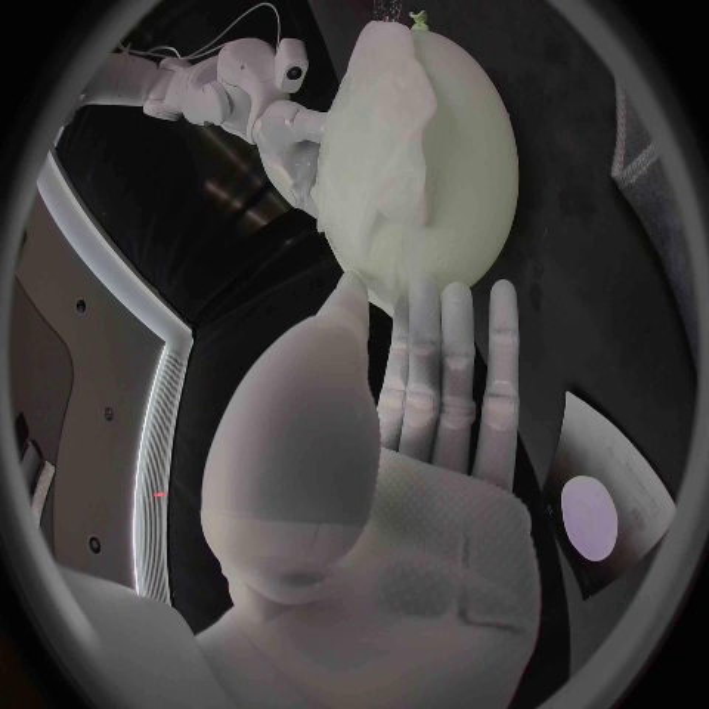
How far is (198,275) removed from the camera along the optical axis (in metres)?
0.893

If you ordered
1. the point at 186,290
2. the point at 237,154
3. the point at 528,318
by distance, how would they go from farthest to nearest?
the point at 186,290 > the point at 237,154 > the point at 528,318

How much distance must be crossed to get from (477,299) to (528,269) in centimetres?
8.8

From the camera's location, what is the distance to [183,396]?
3.103ft

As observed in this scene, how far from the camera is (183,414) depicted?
89.2cm

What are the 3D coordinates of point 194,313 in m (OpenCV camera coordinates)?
(-1.053, -0.212, 1.026)

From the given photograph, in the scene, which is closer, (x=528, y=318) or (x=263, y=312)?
(x=528, y=318)

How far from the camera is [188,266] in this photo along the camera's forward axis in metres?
0.840

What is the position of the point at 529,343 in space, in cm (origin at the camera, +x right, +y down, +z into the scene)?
(16.7, -0.9, 15.1)

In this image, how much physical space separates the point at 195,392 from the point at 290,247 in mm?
834

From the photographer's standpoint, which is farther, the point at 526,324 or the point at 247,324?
the point at 247,324

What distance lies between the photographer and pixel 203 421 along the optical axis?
0.803 metres

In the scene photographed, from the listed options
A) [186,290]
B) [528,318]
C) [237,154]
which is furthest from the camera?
[186,290]

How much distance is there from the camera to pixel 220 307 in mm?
1013

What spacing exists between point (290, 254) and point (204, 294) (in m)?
0.599

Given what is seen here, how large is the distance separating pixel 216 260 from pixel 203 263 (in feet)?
0.278

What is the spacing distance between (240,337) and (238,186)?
59.0cm

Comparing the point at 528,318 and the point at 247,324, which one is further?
the point at 247,324

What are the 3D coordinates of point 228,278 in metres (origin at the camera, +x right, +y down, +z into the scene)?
(-0.740, -0.350, 0.971)

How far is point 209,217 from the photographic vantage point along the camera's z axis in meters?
0.743

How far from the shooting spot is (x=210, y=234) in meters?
0.792

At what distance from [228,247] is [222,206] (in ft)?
0.596

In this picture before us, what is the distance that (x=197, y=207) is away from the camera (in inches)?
27.07
